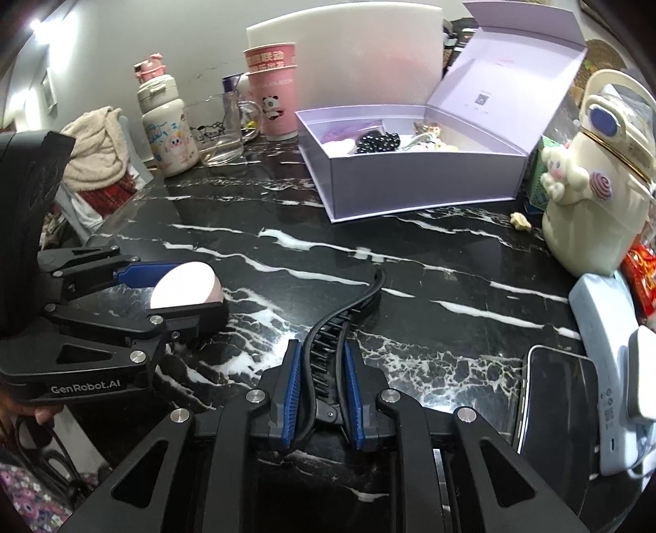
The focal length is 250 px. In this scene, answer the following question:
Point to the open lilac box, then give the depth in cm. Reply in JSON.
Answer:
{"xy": [410, 184], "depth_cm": 19.2}

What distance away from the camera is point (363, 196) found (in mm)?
195

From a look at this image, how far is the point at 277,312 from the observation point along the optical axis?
15.3cm

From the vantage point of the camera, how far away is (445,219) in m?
0.202

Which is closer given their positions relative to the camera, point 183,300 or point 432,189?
point 183,300

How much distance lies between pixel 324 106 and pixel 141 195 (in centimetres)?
35.1

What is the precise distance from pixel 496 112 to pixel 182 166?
0.469 metres

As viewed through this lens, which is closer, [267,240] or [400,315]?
[400,315]

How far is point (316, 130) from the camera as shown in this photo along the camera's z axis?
334 mm

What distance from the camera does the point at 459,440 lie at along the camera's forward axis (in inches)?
2.06

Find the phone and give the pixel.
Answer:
(553, 393)

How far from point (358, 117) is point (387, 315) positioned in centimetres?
32.9

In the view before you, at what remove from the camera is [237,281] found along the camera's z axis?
0.173m

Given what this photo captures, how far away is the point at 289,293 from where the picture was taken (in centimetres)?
16.2

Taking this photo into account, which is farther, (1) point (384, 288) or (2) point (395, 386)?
(1) point (384, 288)

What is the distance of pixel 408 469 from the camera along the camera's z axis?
44mm

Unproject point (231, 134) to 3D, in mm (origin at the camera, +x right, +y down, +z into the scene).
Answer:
(-136, -217, 314)

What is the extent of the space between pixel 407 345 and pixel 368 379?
55 mm

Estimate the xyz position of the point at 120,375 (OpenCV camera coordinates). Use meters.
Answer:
(-0.078, 0.037, 0.068)
